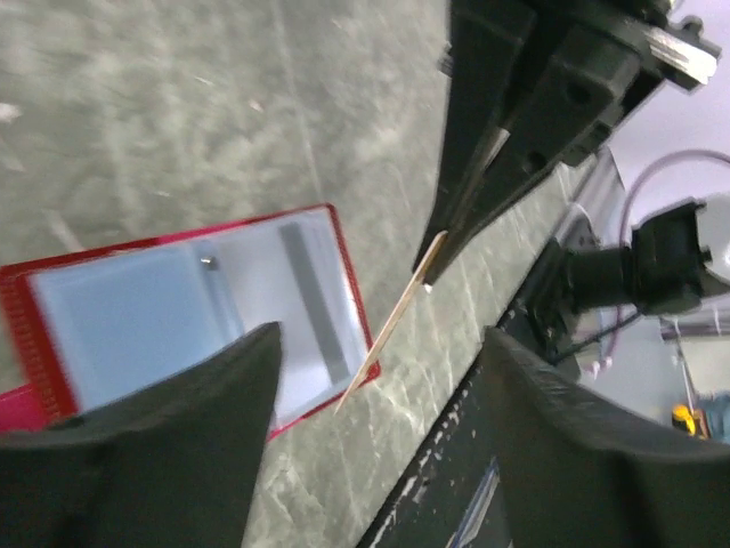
Operator: How far must the arm move sideways so the gripper is aligned with the red cover at column 8, row 411? Report lengths in cm. Round it. Leave out the unit. Positive means left.
Robot: 12
